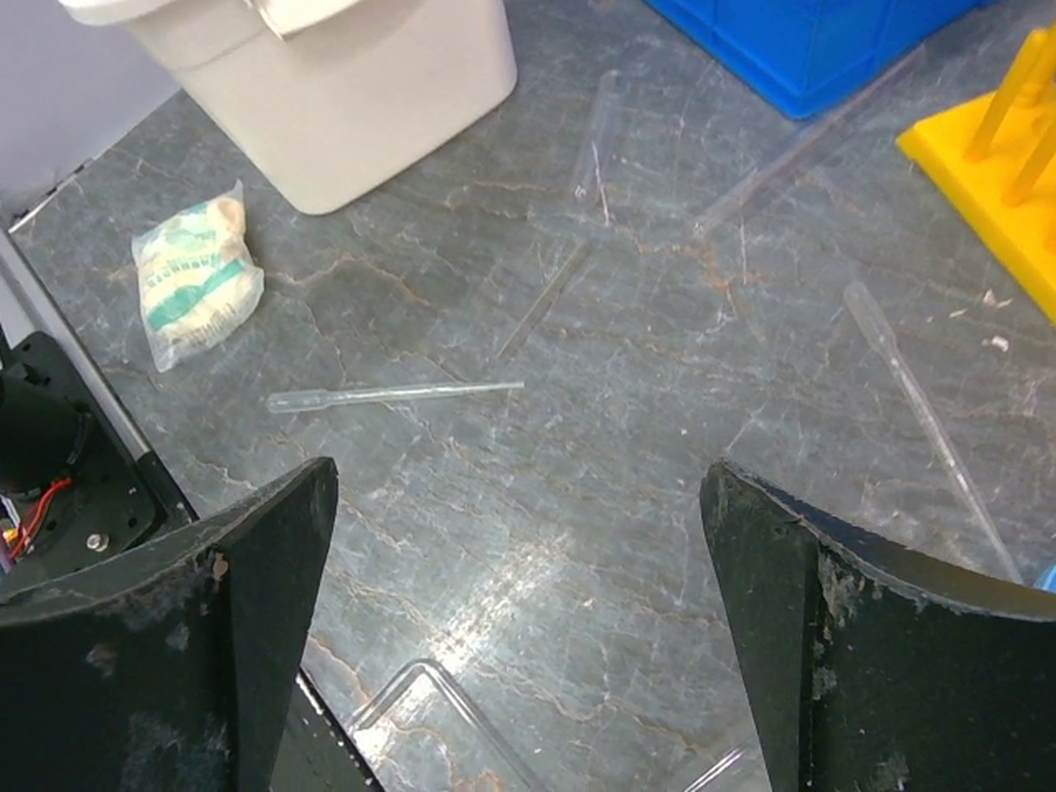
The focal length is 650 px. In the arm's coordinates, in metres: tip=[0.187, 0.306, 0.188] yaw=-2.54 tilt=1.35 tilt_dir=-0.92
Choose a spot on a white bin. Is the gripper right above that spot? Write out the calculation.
White bin: at (335, 91)
Going straight down, the gripper lands at: (609, 597)
Error right in the image ≈ -0.125 m
Error up in the image ≈ 0.272 m
Image right, in the arm's axes = (cos(yaw), sin(yaw)) = (cos(-2.54), sin(-2.54)) = (-0.824, -0.566)
Image up, in the arm's axes = (-sin(yaw), cos(yaw)) = (0.566, -0.824)
Move = error right * image right + error up * image up = -0.125 * (-0.824, -0.566) + 0.272 * (0.566, -0.824) = (0.257, -0.153) m
New position = tip + move = (0.187, 0.306) + (0.257, -0.153) = (0.444, 0.153) m
Length of the move = sqrt(0.257^2 + (-0.153)^2) = 0.299 m
Lined up (within 0.02 m)? 0.299 >= 0.02, so no
